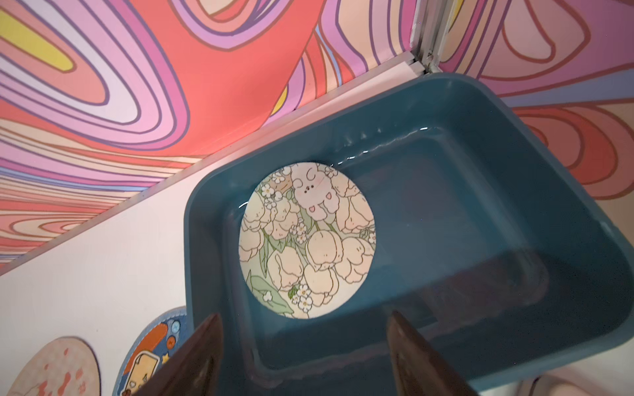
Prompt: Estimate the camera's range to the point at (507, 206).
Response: 23.1 cm.

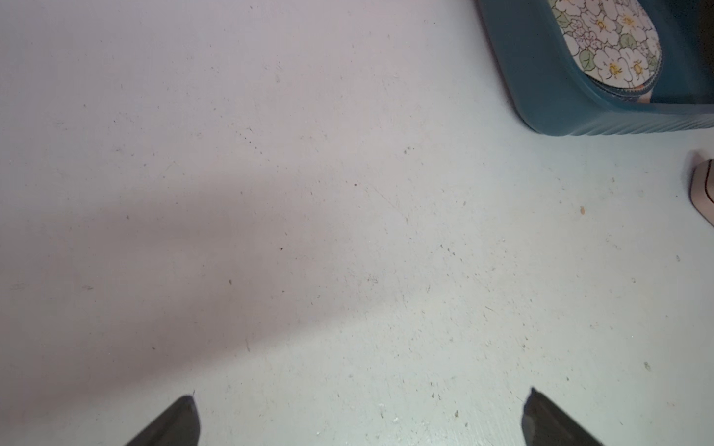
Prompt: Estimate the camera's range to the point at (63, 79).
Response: 20.3 cm.

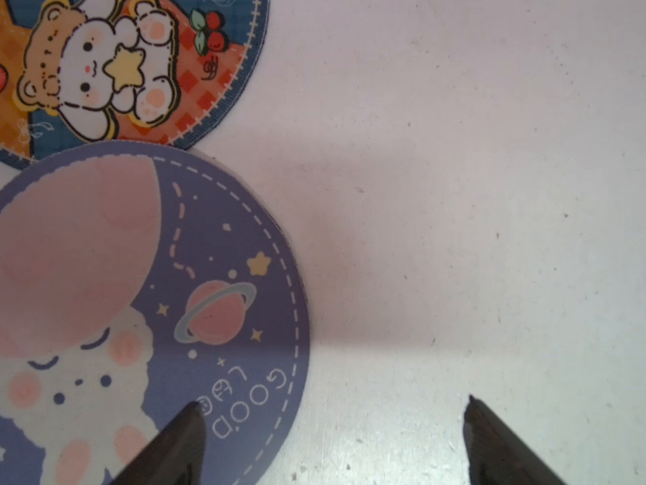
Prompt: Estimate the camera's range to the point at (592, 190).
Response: 16.2 cm.

